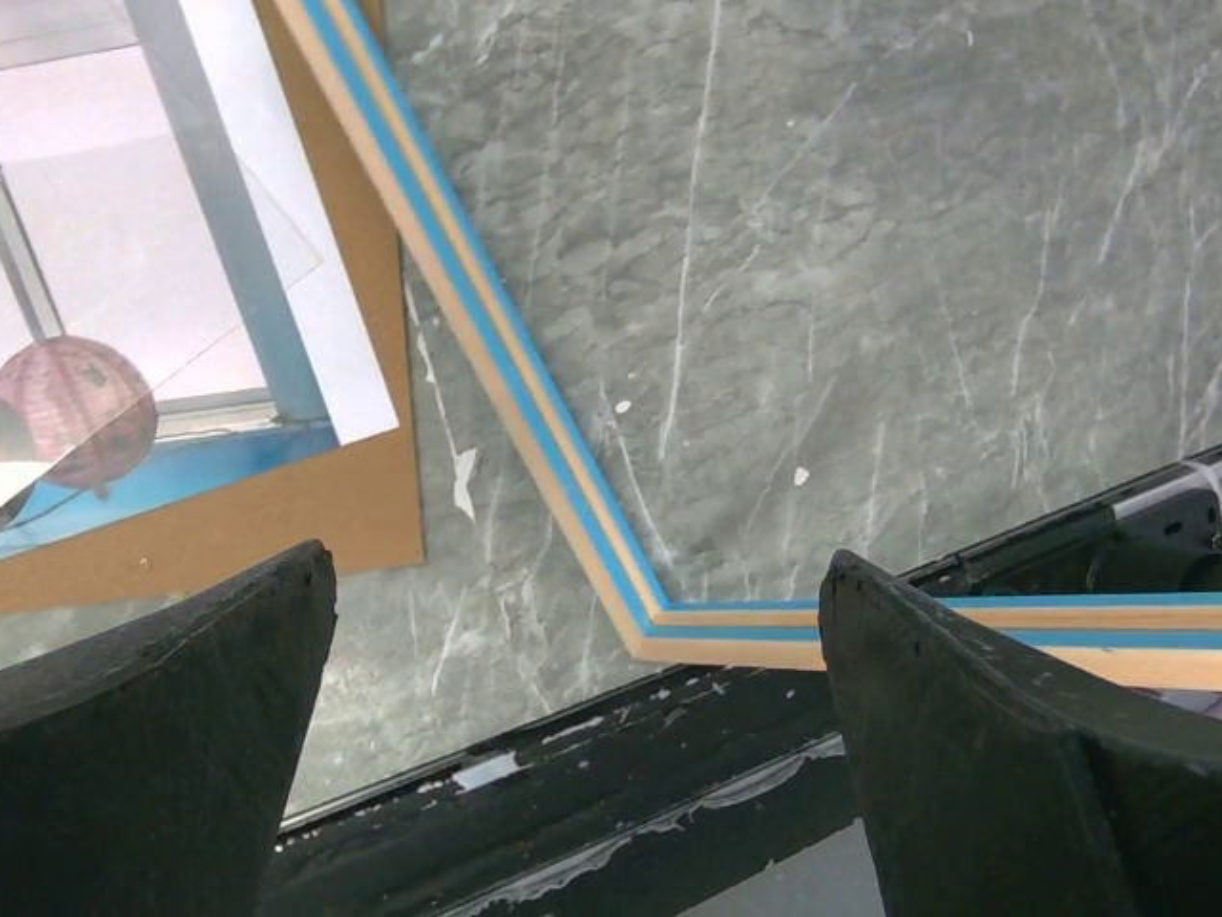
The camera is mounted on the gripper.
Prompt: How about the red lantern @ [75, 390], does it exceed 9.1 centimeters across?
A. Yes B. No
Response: B

